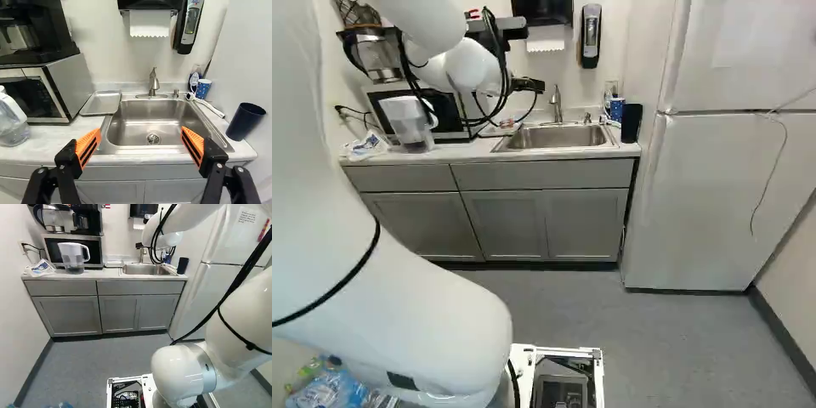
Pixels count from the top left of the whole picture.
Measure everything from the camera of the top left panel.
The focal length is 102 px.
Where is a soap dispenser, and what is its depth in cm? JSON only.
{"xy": [190, 25], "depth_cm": 58.3}
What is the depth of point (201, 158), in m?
0.119
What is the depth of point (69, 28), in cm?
57.7
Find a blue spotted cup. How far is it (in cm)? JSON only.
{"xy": [203, 89], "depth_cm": 72.4}
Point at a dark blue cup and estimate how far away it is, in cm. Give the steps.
Location: (245, 122)
Edge pixels: (236, 140), (255, 104)
Span in pixels = sqrt((255 - 236)^2 + (140 - 104)^2) = 41 px
Real span ≈ 18.0 cm
Depth = focal length * real span / span in pixels = 102 * 18.0 / 41 = 44.8 cm
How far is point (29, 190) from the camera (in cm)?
8.1
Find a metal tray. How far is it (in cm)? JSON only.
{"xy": [102, 103], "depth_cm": 76.7}
